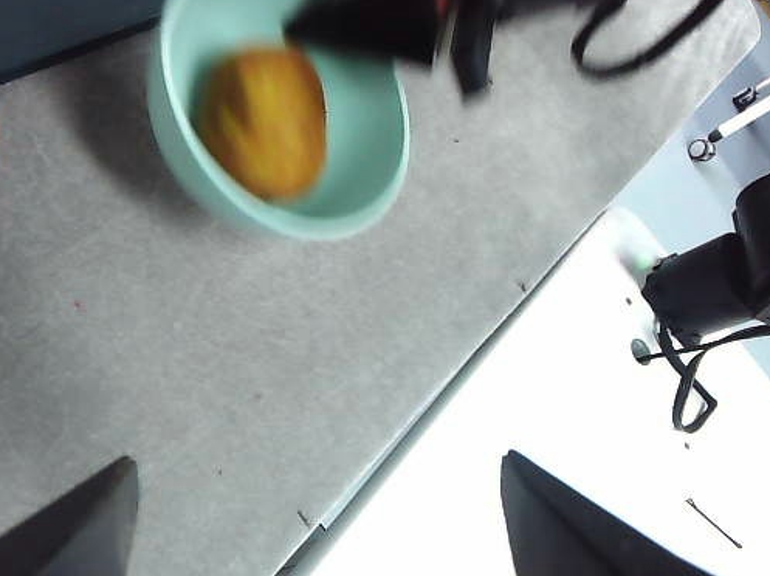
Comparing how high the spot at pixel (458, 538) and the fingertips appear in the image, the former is lower.
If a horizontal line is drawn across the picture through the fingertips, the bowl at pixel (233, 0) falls above it.
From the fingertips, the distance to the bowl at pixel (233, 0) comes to 11 inches.
